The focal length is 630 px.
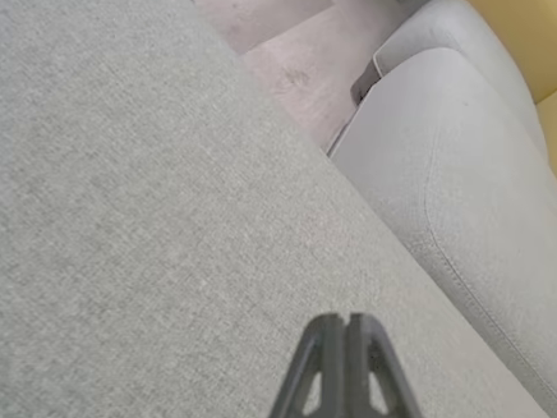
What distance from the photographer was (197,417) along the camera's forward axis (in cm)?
17.8

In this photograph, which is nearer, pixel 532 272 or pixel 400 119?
pixel 532 272

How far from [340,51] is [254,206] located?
1815mm

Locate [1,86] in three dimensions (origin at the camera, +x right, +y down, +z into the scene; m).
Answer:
(-0.085, -0.037, 0.206)

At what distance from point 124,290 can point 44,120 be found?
2.47 inches

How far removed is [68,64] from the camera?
24.0 centimetres

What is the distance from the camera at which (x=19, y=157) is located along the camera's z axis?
0.630ft

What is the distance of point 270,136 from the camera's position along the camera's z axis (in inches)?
13.59

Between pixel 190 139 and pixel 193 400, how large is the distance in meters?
0.124

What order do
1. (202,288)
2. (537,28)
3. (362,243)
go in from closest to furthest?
(202,288), (362,243), (537,28)

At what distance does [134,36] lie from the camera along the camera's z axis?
0.961 feet

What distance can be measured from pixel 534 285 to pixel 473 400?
0.414 m

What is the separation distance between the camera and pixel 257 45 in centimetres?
150.7

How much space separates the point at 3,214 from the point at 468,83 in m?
1.195

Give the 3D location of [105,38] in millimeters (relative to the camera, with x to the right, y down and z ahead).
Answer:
(-70, -68, 271)

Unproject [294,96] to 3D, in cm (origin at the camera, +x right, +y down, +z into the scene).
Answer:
(4.0, -26.0, 150.2)

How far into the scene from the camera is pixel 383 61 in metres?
1.808

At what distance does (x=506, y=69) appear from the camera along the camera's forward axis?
213.0 centimetres

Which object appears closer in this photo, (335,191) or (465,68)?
(335,191)

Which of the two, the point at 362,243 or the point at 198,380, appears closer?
the point at 198,380

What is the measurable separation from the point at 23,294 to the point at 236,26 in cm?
138.6

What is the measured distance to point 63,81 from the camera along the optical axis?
9.06 inches

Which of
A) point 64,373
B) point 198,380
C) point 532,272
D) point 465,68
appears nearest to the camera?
point 64,373
